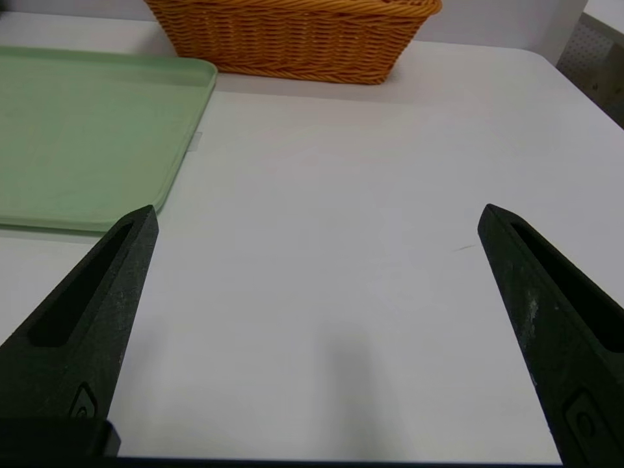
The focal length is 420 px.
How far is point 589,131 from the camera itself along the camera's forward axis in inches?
16.66

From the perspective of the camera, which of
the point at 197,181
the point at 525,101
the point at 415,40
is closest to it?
the point at 197,181

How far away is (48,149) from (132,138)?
0.064 meters

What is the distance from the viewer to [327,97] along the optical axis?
16.86 inches

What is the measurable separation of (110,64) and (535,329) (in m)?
0.479

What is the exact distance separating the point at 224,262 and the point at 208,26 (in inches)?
10.74

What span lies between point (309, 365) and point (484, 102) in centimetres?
36.6

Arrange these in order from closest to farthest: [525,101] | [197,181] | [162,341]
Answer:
[162,341] → [197,181] → [525,101]

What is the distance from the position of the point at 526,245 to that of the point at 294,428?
0.128 m

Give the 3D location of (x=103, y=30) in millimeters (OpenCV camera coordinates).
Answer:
(-269, -262, 523)

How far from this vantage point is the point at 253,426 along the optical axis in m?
0.181

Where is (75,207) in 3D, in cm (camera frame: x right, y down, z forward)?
(-15.8, -1.8, 26.9)

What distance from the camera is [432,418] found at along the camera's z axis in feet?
0.635

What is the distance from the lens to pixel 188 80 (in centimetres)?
42.5

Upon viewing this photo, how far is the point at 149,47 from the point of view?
1.615 ft

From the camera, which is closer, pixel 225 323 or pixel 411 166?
pixel 225 323

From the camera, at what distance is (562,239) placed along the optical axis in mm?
298

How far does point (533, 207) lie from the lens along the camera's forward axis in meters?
0.322

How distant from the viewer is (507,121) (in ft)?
1.395

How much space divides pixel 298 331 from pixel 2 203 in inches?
8.53

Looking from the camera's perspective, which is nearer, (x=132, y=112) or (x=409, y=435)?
(x=409, y=435)

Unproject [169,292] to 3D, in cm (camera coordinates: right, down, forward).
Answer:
(-7.9, 3.3, 22.8)

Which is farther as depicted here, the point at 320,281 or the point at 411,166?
the point at 411,166
